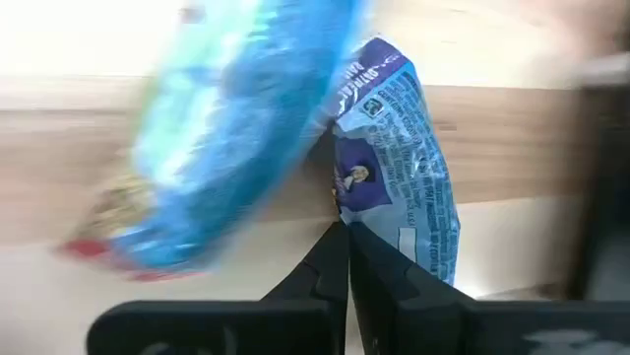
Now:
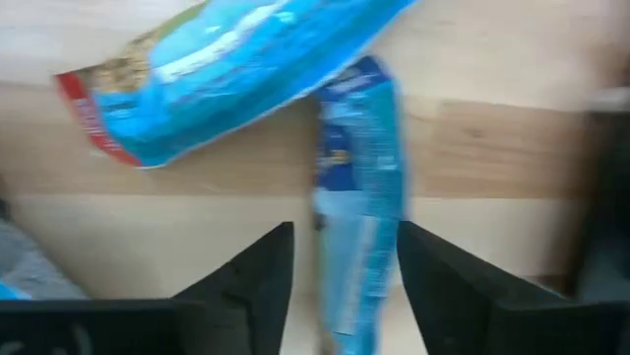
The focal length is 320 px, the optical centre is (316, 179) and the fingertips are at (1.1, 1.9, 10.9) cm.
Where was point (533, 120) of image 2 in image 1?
[515, 104]
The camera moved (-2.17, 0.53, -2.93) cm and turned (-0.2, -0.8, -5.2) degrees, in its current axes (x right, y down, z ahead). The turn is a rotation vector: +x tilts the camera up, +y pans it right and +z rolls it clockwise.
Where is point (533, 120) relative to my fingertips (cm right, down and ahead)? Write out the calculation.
Same point in image 1: (515, 104)
Lens distortion: small
With the camera's turn undone = (515, 104) rotated by (0.2, 0.8, 5.2) degrees = (528, 121)
Parallax in x = 528 - 533 = -5 px, too small to triangulate
Estimated depth: about 15.1 cm
Right of the camera = (x - centre x) * depth / focal length = (533 - 316) * 15.1 / 320 = 10.2 cm
Down from the camera = (y - centre y) * depth / focal length = (120 - 179) * 15.1 / 320 = -2.8 cm
Offset = (right, down, depth) - fingertips = (10.2, -2.8, 15.1) - (1.1, 1.9, 10.9) = (9.1, -4.7, 4.2) cm
Between the fingers? no
